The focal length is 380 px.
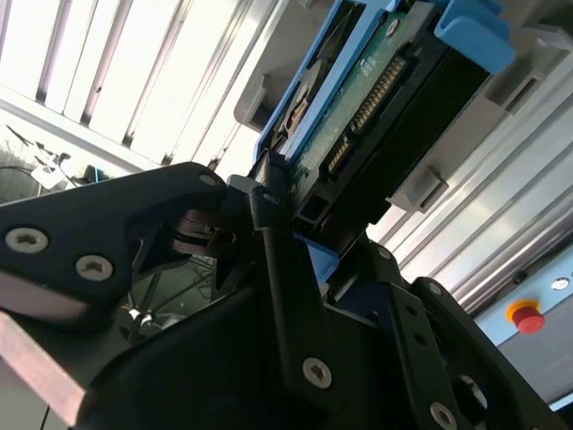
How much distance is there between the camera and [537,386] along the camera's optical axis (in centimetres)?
50.6

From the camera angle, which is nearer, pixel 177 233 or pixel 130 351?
pixel 130 351

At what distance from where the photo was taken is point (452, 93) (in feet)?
0.323

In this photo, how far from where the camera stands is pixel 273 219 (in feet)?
0.351

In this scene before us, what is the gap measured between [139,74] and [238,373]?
1.032 feet

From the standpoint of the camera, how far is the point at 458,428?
0.070m

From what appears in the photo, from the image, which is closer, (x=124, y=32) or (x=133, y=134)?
(x=124, y=32)

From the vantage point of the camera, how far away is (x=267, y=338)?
0.072 m

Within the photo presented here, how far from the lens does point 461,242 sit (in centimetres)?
41.4

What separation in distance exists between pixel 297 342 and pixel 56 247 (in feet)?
0.155

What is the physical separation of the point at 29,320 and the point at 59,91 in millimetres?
330

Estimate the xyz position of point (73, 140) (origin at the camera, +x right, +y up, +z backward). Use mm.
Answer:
(-202, 71, -348)

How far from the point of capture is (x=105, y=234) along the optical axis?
75mm

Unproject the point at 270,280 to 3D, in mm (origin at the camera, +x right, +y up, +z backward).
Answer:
(-3, -14, -81)

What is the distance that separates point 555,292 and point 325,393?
0.451 meters

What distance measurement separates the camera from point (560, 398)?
20.38 inches

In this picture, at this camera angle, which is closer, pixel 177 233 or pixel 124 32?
pixel 177 233

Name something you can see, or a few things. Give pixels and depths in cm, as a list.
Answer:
- disk (375, 94): 10.5 cm
